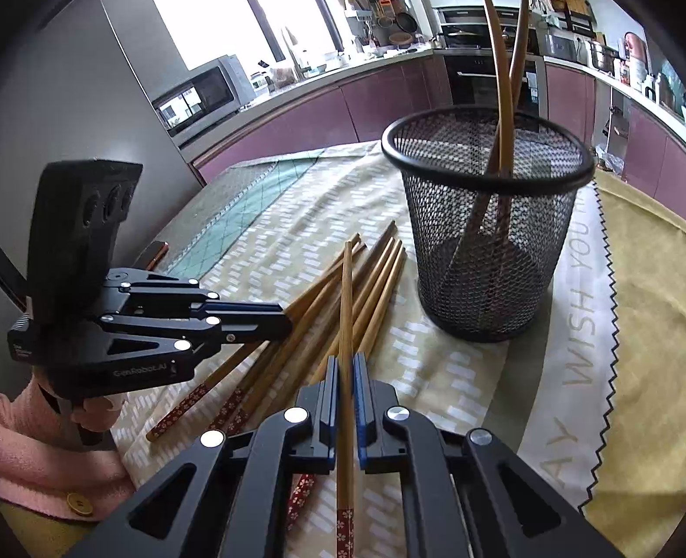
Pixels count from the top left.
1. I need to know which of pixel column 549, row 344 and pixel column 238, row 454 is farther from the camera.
Pixel column 549, row 344.
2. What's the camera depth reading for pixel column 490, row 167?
Roughly 110 millimeters.
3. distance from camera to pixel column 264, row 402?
Roughly 146 millimeters.
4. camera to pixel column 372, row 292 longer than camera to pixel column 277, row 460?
Yes.
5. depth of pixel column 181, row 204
Roughly 552 millimeters.
